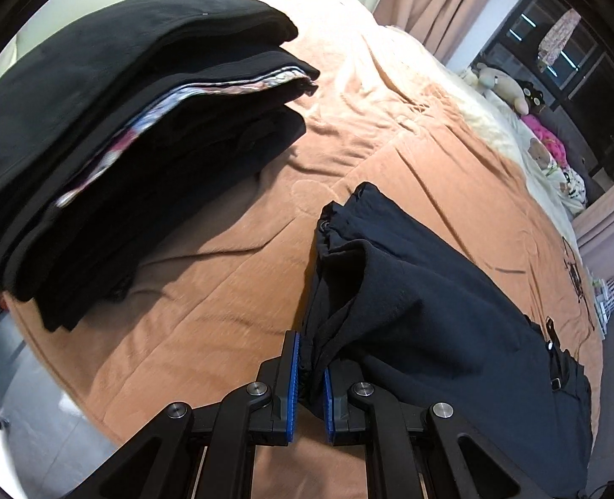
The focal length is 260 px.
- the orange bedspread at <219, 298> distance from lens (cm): 17.9
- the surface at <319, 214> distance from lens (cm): 25.7
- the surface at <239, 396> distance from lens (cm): 7.0
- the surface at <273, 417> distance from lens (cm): 6.5
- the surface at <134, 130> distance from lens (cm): 7.8
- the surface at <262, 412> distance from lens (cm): 6.6
